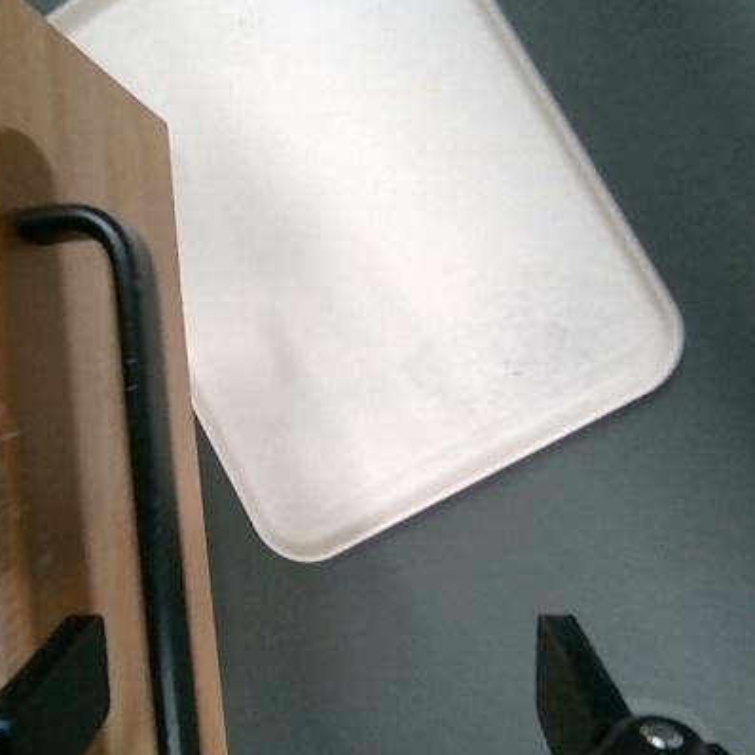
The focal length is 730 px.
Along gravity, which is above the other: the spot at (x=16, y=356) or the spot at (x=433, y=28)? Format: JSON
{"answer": "spot at (x=16, y=356)"}
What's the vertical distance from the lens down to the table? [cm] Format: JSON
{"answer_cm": 42.8}
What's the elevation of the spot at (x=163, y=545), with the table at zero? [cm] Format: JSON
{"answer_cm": 25.6}
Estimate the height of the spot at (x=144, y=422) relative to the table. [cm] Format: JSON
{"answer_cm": 25.4}
